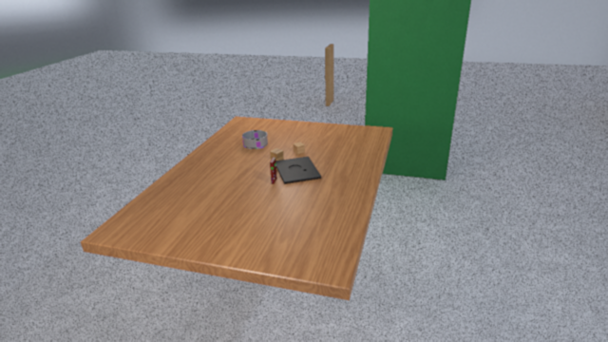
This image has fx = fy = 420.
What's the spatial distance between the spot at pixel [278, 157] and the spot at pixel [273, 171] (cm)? About 14.0 cm
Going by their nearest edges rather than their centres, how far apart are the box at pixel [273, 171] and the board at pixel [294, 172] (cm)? About 1.1 cm
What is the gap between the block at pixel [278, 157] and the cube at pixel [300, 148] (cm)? About 5.1 cm
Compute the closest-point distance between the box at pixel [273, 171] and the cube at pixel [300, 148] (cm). About 16.3 cm
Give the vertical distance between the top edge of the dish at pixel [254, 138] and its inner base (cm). About 3.0 cm
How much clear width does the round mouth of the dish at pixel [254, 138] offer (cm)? About 7.7 cm
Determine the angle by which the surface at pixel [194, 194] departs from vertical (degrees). About 90°
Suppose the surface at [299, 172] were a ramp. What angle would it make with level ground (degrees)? About 3°
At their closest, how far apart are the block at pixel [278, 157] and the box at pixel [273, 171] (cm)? About 10.1 cm
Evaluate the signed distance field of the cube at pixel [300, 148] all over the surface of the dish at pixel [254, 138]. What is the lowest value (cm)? About 9.9 cm
